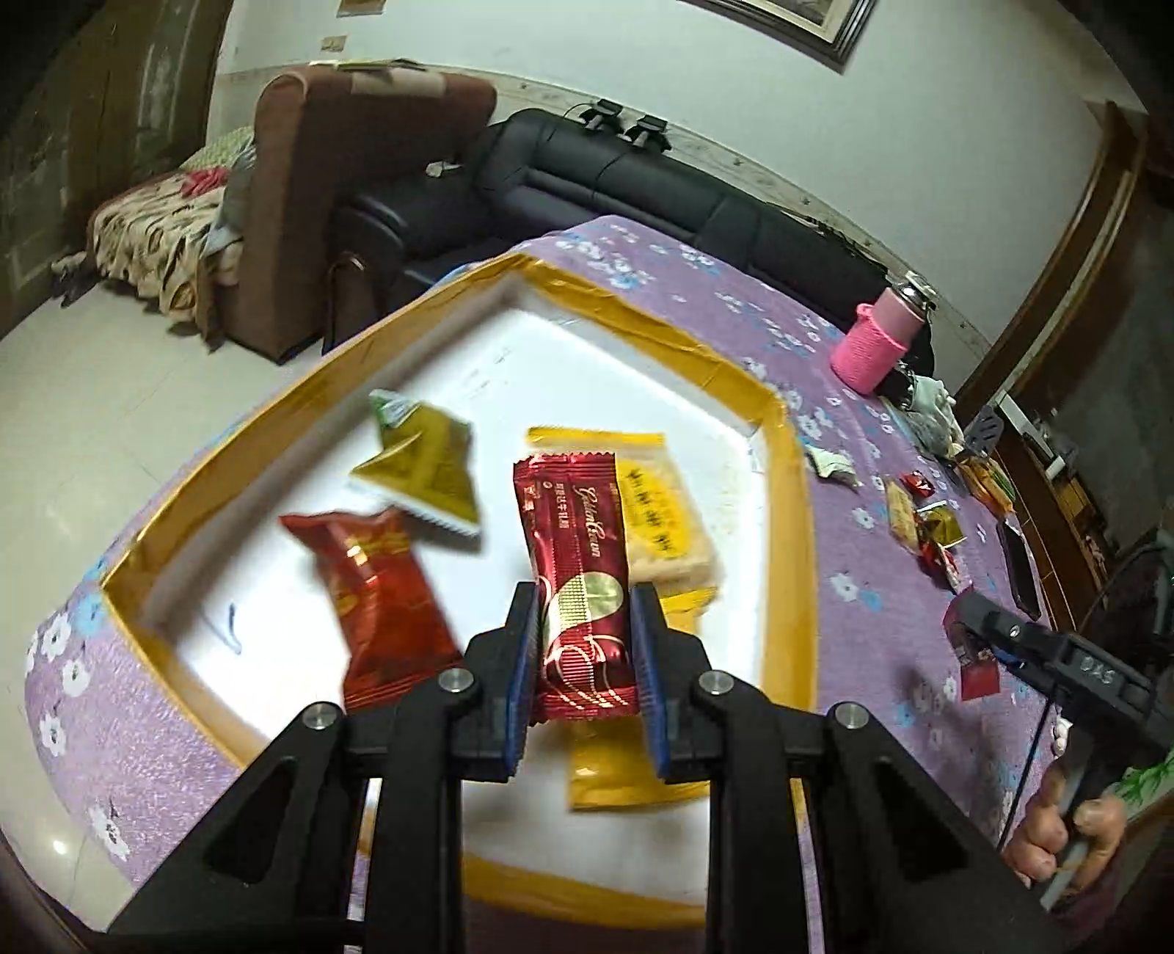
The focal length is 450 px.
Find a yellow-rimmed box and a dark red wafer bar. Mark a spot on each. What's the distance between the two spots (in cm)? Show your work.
Yellow-rimmed box: pixel (795, 514), depth: about 22.9 cm
Dark red wafer bar: pixel (577, 558), depth: about 12.2 cm
Difference in the image plane: about 11.9 cm
Depth difference = 22.9 - 12.2 = 10.7 cm
Total distance = sqrt(difference in the image plane^2 + depth difference^2) = sqrt(11.9^2 + 10.7^2) = 16.0 cm
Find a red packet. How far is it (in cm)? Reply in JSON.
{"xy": [373, 587], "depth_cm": 11.8}
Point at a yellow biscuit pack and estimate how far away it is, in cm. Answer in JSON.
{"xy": [660, 528], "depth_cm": 19.8}
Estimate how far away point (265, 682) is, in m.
0.109
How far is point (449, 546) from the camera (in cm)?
17.3
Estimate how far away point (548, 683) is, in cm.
10.4
